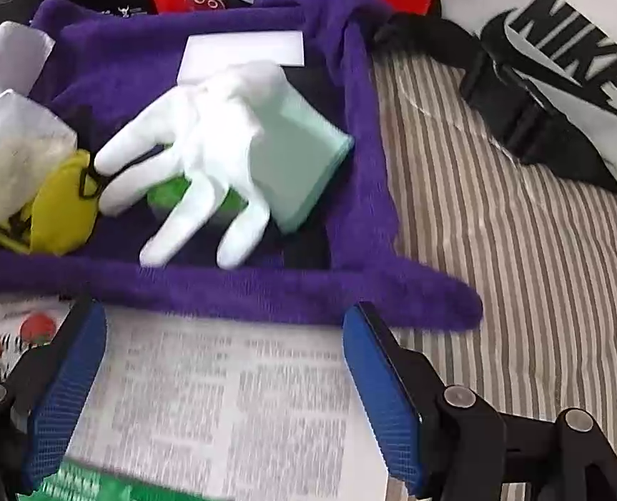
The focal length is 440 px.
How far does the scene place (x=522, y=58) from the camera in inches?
9.88

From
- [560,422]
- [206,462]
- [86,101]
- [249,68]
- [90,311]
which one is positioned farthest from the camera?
[86,101]

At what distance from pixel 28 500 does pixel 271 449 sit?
0.124 metres

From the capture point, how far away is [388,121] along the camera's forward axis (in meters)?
0.278

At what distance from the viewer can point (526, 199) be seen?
9.92 inches

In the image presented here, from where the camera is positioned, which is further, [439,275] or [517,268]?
[517,268]

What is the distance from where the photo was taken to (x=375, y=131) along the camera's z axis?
0.228 metres

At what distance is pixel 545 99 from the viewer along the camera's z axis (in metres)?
0.234

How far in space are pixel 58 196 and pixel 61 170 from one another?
0.60 inches

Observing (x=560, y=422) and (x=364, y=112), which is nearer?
(x=560, y=422)

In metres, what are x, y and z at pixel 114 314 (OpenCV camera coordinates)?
(-0.098, 0.035, 0.209)

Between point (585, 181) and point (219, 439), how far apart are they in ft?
0.892

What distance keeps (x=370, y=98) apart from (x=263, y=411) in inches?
6.89

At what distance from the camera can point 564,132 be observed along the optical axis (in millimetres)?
239

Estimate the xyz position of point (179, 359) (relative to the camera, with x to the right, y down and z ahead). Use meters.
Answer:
(-0.060, 0.054, 0.201)

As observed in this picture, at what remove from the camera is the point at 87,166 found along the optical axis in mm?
221

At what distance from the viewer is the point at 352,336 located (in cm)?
11.6

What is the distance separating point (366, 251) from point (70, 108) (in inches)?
9.43

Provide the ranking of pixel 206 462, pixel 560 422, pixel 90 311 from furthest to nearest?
1. pixel 206 462
2. pixel 90 311
3. pixel 560 422

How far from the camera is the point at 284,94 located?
0.226 metres

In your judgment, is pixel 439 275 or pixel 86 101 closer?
pixel 439 275

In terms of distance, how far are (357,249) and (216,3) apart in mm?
232

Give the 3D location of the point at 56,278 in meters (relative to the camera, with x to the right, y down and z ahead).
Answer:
(-0.121, 0.017, 0.190)
